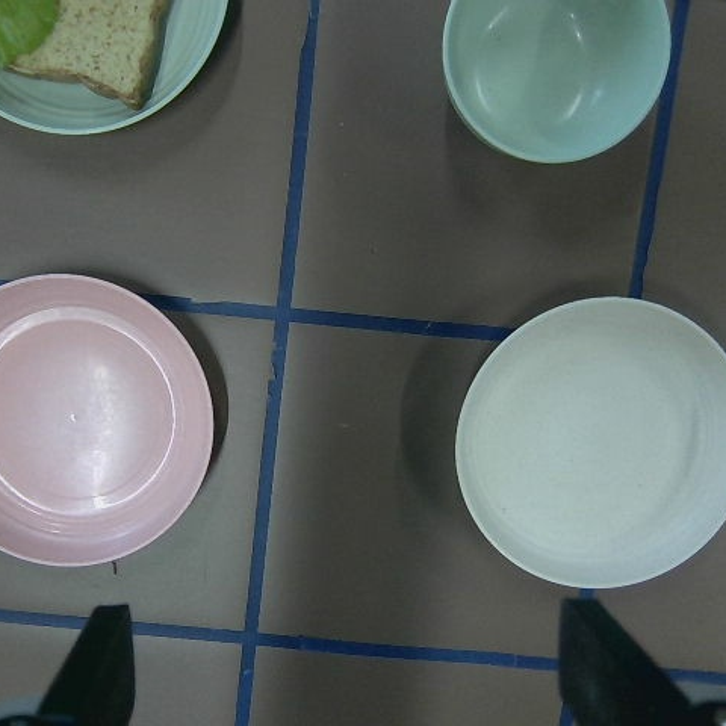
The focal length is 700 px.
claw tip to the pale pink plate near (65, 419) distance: 15.0 in
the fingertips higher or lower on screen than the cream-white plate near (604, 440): lower
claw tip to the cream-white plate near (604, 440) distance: 15.6 in
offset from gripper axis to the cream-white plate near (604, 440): right: 8.2 in / down: 1.3 in
